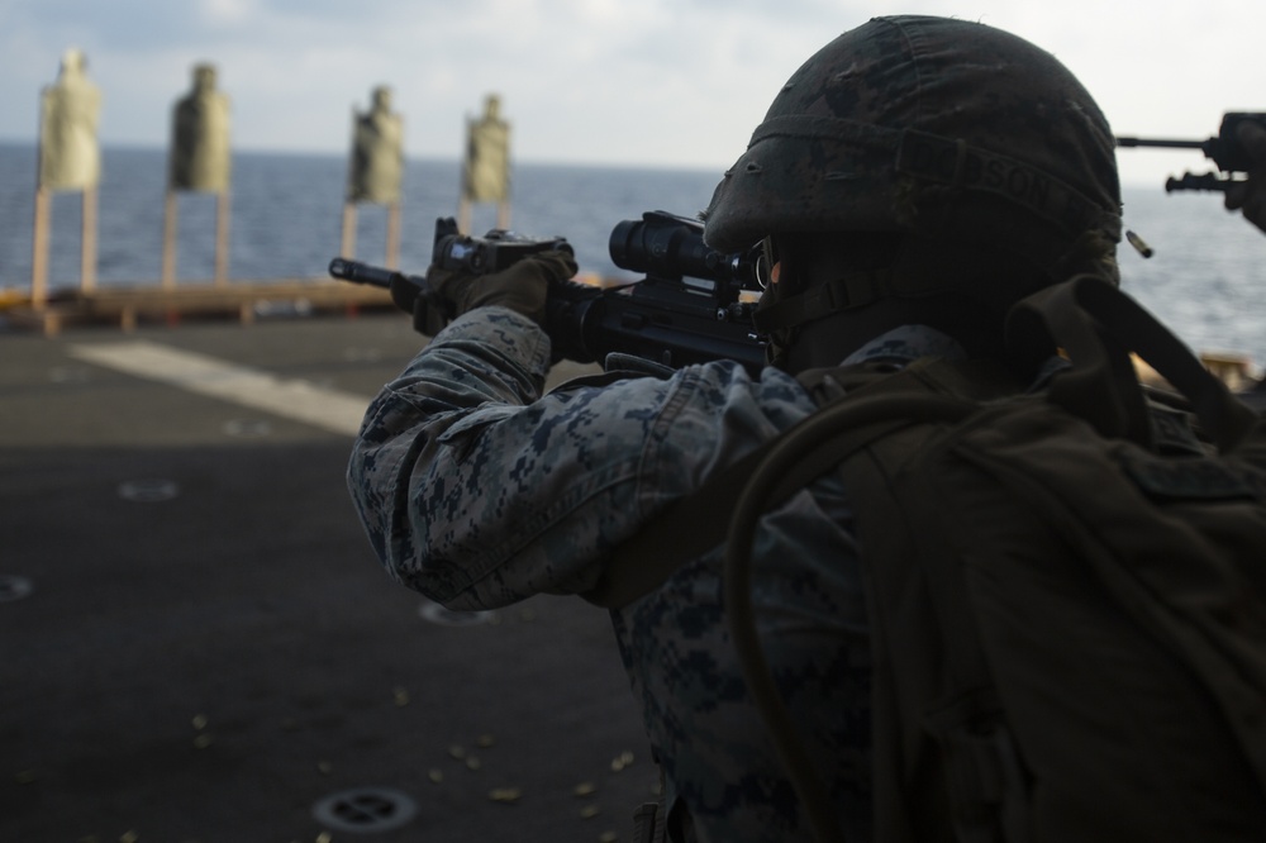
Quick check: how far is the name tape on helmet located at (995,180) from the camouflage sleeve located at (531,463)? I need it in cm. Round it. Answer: Best guess: 37 cm.
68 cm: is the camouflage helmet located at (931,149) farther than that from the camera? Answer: yes
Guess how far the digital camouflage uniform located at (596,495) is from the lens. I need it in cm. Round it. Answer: Close to 134 cm.
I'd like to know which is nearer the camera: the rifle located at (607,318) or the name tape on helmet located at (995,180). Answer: The closer one is the name tape on helmet.
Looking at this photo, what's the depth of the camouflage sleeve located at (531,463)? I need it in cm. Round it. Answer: Somewhere near 137 cm.
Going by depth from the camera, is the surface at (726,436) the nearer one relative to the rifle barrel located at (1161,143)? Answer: yes
